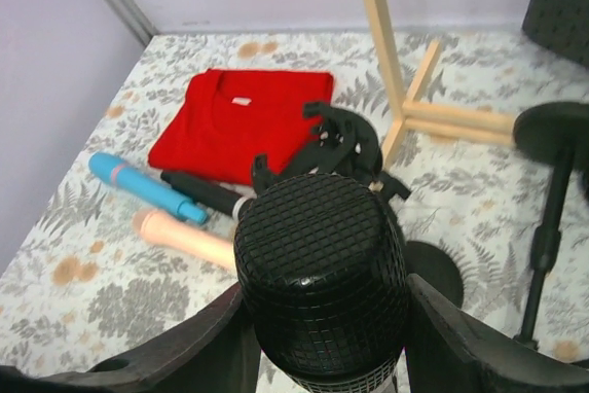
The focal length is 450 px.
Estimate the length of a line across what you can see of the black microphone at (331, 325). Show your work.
True size ≈ 4.1 cm
Opposite edges: (256, 337), (408, 313)
Size in pixels = √((408 - 256)² + (337 - 313)²) = 154 px
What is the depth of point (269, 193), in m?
0.116
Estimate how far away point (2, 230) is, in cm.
70.0
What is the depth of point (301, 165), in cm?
35.8
